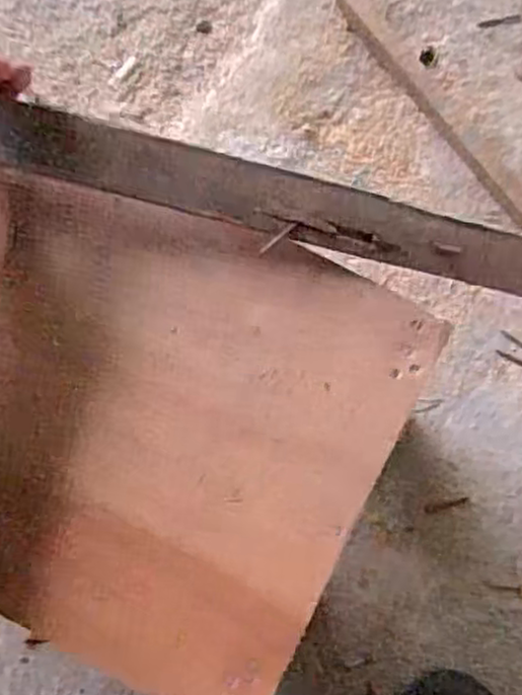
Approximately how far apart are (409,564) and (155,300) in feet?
1.012

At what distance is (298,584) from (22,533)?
0.132m

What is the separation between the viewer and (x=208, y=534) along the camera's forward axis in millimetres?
342

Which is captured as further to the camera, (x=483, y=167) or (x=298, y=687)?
(x=483, y=167)

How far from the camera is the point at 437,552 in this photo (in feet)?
1.780

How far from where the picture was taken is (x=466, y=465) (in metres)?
0.556

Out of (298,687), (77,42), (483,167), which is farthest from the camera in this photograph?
(77,42)

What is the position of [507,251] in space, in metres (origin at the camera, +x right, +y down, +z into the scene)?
(0.120, -0.045, 0.352)

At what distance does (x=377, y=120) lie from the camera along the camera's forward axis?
62.0 cm

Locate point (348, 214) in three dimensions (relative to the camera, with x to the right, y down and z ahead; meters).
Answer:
(0.042, -0.061, 0.350)

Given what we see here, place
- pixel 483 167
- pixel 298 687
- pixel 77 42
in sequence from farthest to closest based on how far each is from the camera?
pixel 77 42
pixel 483 167
pixel 298 687

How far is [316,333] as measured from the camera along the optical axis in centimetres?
35.5

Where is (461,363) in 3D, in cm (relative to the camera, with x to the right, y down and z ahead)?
(16.1, 1.5, 57.4)

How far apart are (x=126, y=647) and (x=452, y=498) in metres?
0.304

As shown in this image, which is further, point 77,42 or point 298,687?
point 77,42

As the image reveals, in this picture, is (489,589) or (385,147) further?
(385,147)

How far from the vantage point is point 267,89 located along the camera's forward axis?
63.0cm

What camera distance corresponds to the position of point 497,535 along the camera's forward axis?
54.5 centimetres

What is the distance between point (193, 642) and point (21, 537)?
0.310 ft

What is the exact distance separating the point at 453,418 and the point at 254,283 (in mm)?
271

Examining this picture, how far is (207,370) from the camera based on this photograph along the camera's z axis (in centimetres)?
35.9

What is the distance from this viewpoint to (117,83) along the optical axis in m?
0.661

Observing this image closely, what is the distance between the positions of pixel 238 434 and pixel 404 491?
247 millimetres
